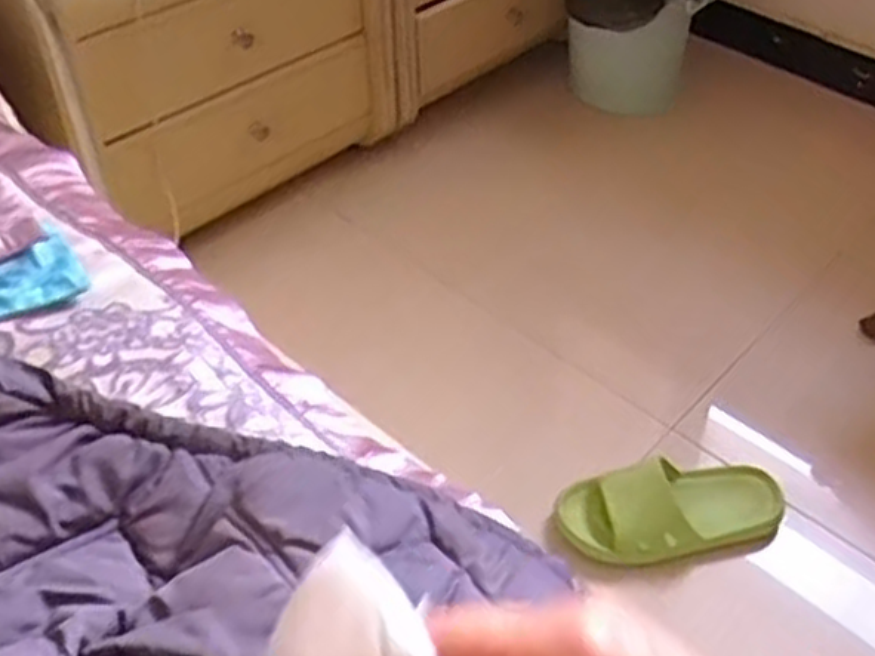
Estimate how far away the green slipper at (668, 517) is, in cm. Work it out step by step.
Edge pixels: (555, 530), (780, 486)
Actual size across the view ≈ 23.5 cm
Apparent size = √((780 - 555)² + (530 - 486)²) = 229 px
Focal length ≈ 980 px
Depth = focal length × actual size / apparent size = 980 × 23.5 / 229 = 100.6 cm
